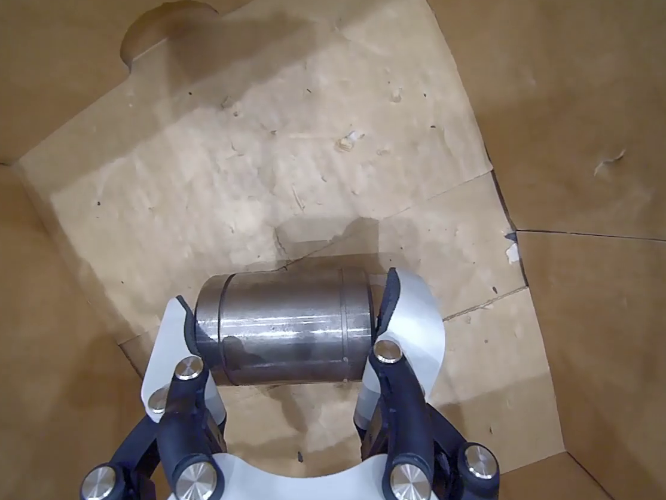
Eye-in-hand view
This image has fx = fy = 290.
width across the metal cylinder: 2 in
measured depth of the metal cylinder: 4 in
